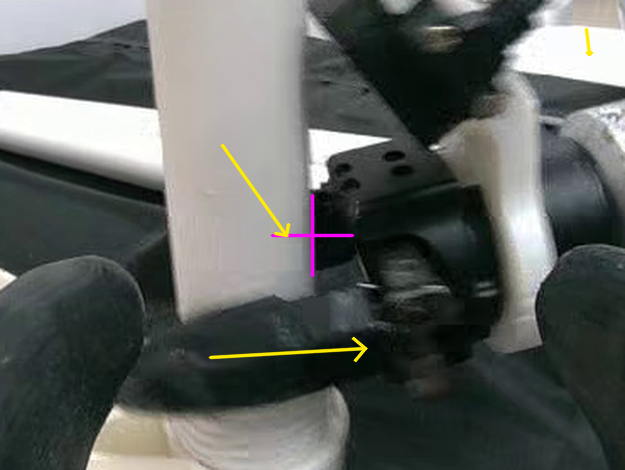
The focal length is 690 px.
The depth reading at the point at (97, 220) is 363 millimeters.
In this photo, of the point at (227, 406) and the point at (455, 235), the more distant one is the point at (455, 235).
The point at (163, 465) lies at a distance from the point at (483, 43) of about 149 millimeters.
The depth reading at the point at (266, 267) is 159 millimeters.
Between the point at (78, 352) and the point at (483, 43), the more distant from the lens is the point at (483, 43).
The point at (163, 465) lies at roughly 205 millimeters from the camera.
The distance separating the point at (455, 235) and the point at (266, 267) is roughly 46 millimeters.
